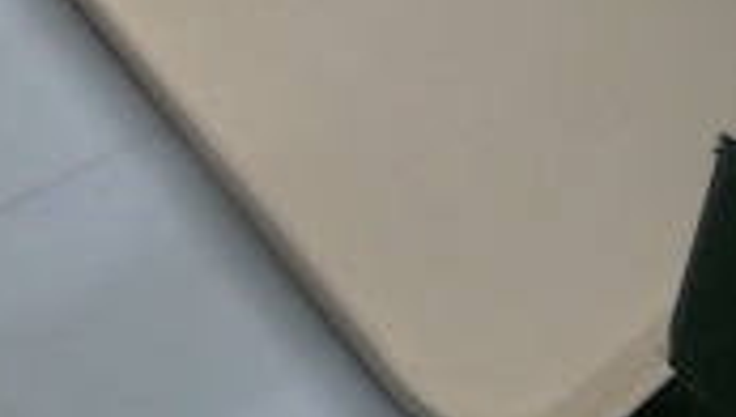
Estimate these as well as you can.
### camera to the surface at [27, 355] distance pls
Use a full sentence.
The camera is separated from the surface at [27, 355] by 177 mm.

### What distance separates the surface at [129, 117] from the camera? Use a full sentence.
In camera coordinates, the surface at [129, 117] has a depth of 216 mm.

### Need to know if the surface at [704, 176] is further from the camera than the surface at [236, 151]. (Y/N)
Y.

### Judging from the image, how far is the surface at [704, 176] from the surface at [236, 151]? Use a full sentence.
The distance separating the surface at [704, 176] and the surface at [236, 151] is roughly 130 mm.

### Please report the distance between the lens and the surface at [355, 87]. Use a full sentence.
The photo places the surface at [355, 87] at a depth of 243 mm.

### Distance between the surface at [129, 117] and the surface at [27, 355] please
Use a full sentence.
The direct distance between the surface at [129, 117] and the surface at [27, 355] works out to 66 mm.

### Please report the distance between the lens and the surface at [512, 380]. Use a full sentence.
Along the camera's viewing axis, the surface at [512, 380] is 216 mm out.

